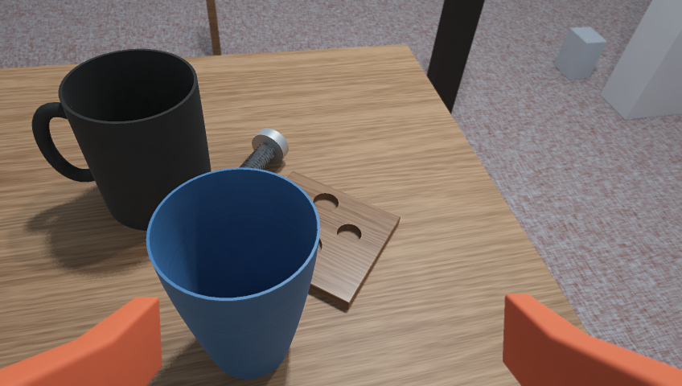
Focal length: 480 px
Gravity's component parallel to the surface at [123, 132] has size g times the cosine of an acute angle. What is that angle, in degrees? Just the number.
0
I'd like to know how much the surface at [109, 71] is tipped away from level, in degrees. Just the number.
90
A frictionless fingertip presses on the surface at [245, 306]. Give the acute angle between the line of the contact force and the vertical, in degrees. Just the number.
87
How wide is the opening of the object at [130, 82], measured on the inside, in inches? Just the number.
3.2
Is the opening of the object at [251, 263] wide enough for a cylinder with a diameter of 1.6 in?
yes
